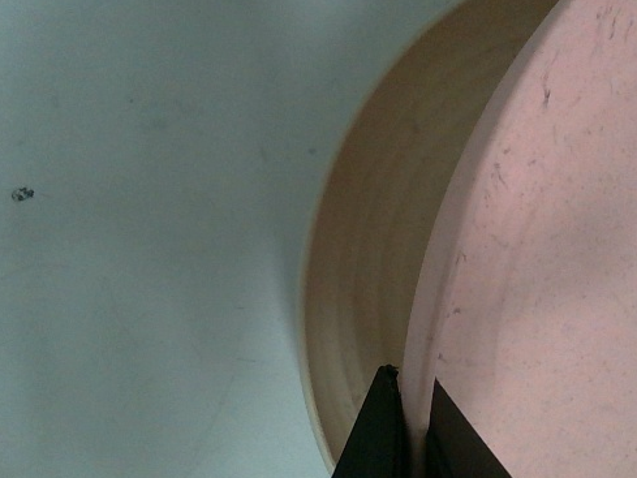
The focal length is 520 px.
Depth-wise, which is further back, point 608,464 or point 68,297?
point 68,297
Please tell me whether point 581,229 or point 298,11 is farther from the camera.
point 298,11
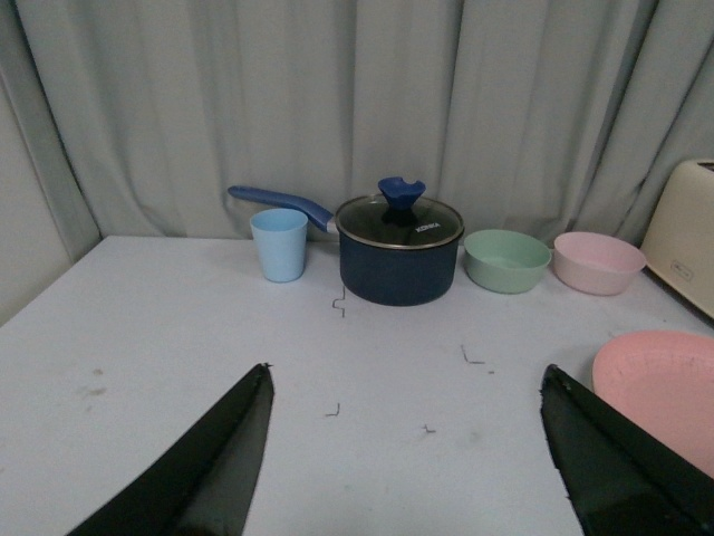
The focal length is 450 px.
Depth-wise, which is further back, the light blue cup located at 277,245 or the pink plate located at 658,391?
light blue cup
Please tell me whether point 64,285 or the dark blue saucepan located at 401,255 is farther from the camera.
point 64,285
